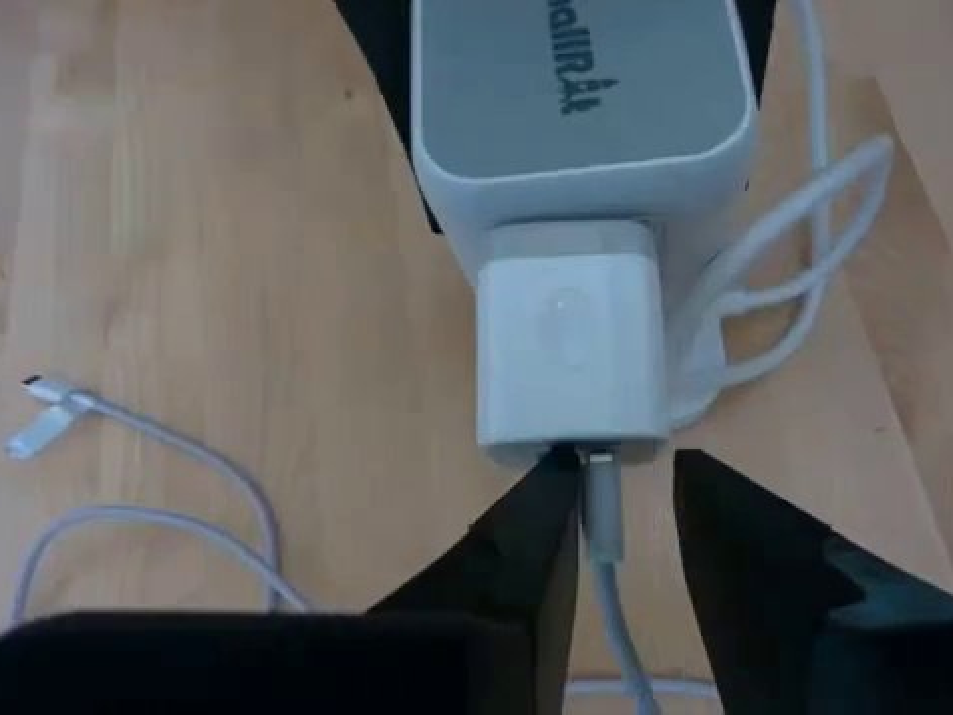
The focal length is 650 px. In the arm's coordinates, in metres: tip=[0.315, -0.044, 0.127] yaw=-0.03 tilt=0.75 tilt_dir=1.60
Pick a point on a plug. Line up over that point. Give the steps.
Plug: pixel (606, 521)
Going straight down, the gripper lands at: (621, 476)
Error right in the picture ≈ -0.003 m
Error up in the picture ≈ -0.009 m
Picture right, in the arm's axes = (cos(yaw), sin(yaw)) = (cos(-0.03), sin(-0.03)) = (1.000, -0.030)
Picture up, in the arm's axes = (-sin(yaw), cos(yaw)) = (0.030, 1.000)
Move = error right * picture right + error up * picture up = -0.003 * (1.000, -0.030) + (-0.009) * (0.030, 1.000) = (-0.003, -0.009) m
New position = tip + move = (0.315, -0.044) + (-0.003, -0.009) = (0.312, -0.053) m
Distance to move = sqrt((-0.003)^2 + (-0.009)^2) = 0.009 m
Lined up already (within 0.02 m)? 0.009 < 0.02, so yes
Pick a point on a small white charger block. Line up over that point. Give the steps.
Small white charger block: pixel (574, 358)
Going straight down, the gripper lands at: (621, 476)
Error right in the picture ≈ -0.006 m
Error up in the picture ≈ 0.014 m
Picture right, in the arm's axes = (cos(yaw), sin(yaw)) = (cos(-0.03), sin(-0.03)) = (1.000, -0.030)
Picture up, in the arm's axes = (-sin(yaw), cos(yaw)) = (0.030, 1.000)
Move = error right * picture right + error up * picture up = -0.006 * (1.000, -0.030) + 0.014 * (0.030, 1.000) = (-0.006, 0.014) m
New position = tip + move = (0.315, -0.044) + (-0.006, 0.014) = (0.309, -0.030) m
Distance to move = sqrt((-0.006)^2 + 0.014^2) = 0.015 m
Lined up already (within 0.02 m)? 0.015 < 0.02, so yes
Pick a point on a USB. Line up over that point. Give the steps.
USB: pixel (213, 531)
Going straight down, the gripper lands at: (621, 476)
Error right in the picture ≈ -0.140 m
Error up in the picture ≈ 0.008 m (as if seen from straight overhead; perspective puts the point's pixel below the landing spot)
Picture right, in the arm's axes = (cos(yaw), sin(yaw)) = (cos(-0.03), sin(-0.03)) = (1.000, -0.030)
Picture up, in the arm's axes = (-sin(yaw), cos(yaw)) = (0.030, 1.000)
Move = error right * picture right + error up * picture up = -0.140 * (1.000, -0.030) + 0.008 * (0.030, 1.000) = (-0.140, 0.012) m
New position = tip + move = (0.315, -0.044) + (-0.140, 0.012) = (0.175, -0.032) m
Distance to move = sqrt((-0.140)^2 + 0.012^2) = 0.141 m
Lined up already (within 0.02 m)? 0.141 >= 0.02, so no
